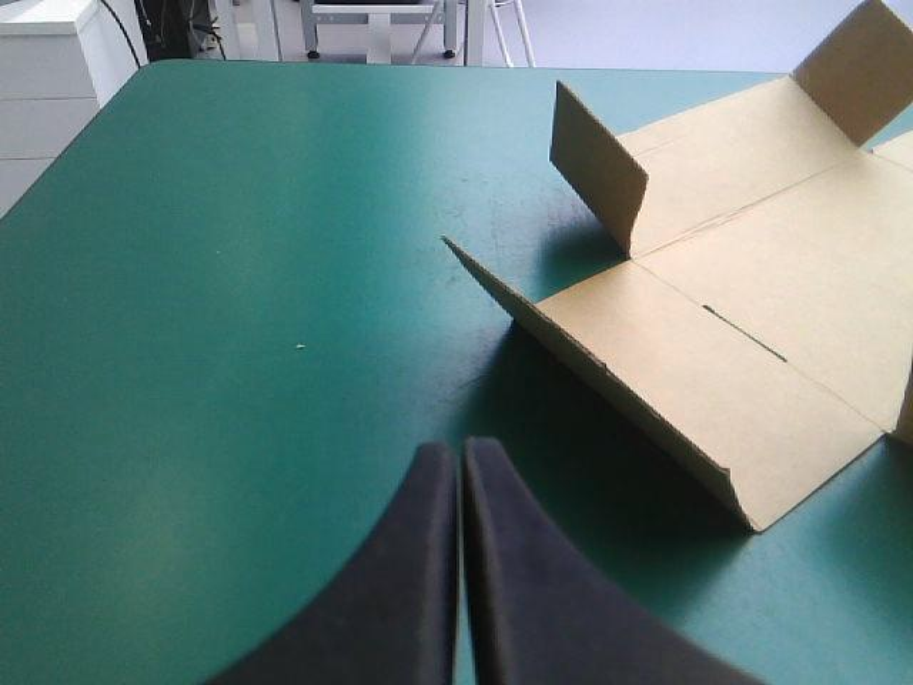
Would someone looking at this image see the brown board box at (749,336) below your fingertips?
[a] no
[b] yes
a
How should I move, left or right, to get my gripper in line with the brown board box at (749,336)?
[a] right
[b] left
a
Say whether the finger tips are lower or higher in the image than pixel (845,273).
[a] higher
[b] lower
b
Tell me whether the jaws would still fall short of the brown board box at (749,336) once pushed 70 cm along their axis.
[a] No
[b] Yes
a
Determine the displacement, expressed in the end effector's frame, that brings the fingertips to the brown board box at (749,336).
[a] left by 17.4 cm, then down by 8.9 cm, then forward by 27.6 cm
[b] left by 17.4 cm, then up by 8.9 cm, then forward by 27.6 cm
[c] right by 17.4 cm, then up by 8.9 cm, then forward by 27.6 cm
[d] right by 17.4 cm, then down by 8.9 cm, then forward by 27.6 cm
d
